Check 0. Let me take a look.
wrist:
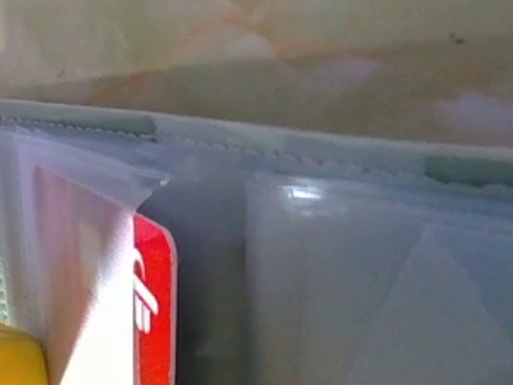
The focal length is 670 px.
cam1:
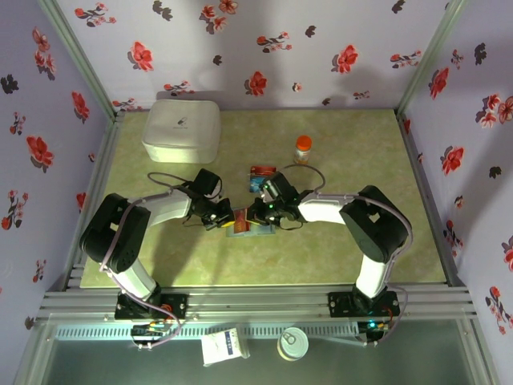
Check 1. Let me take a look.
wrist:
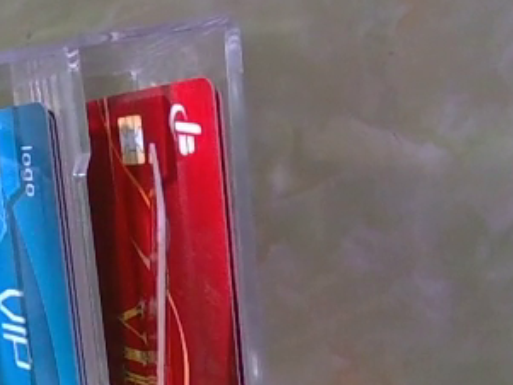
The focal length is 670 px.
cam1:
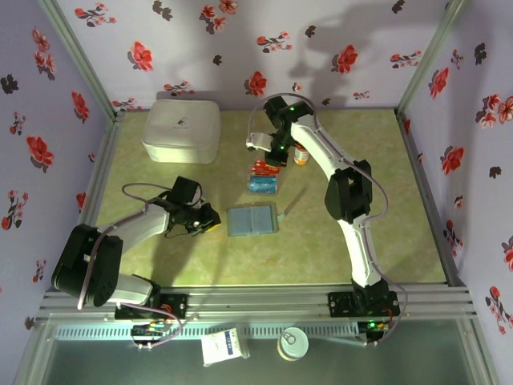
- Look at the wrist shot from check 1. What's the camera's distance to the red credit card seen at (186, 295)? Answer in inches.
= 5.5
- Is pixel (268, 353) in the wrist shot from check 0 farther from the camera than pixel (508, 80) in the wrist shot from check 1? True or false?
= False.
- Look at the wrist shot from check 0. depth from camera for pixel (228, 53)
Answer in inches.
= 3.9
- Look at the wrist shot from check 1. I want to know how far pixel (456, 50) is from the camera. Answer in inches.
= 8.0
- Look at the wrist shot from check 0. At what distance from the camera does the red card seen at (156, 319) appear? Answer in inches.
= 3.6
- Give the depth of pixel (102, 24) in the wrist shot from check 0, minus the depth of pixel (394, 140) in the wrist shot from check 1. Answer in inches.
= -3.6
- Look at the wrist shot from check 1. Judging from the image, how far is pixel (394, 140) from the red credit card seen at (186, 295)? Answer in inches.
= 3.6
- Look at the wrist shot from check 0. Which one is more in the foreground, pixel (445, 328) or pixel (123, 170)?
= pixel (445, 328)
